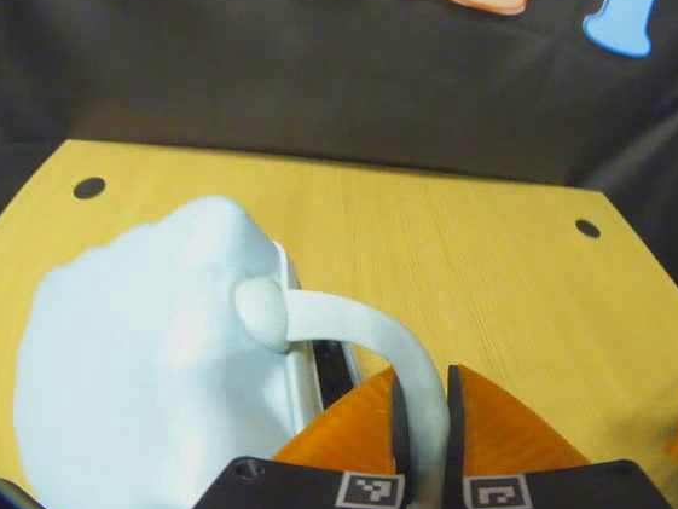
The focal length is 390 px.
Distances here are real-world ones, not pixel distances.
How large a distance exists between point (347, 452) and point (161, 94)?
1.898ft

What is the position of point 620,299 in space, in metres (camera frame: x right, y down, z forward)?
(0.414, 0.091, 0.468)

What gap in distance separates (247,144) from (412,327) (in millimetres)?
400

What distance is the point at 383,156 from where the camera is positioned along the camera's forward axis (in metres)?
0.612

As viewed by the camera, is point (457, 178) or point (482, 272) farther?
point (457, 178)

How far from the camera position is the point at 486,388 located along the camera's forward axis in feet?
0.394

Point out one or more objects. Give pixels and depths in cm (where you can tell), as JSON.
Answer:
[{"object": "wooden desk", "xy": [463, 277], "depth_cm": 47.6}, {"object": "suitcase", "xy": [149, 398]}]

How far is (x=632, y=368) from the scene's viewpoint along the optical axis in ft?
1.241

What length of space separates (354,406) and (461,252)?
0.432m

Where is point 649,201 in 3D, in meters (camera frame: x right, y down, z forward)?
(0.691, -0.121, 0.658)

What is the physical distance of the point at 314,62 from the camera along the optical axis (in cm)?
47.0

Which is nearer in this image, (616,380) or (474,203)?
(616,380)

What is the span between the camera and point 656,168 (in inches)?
23.98

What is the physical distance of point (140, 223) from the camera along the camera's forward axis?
0.472 m

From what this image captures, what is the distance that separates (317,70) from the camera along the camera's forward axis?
48.1cm

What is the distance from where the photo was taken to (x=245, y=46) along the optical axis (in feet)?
1.453

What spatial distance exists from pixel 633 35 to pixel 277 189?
0.663m

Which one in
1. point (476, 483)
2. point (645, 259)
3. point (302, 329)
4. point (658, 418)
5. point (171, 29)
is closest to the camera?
point (476, 483)
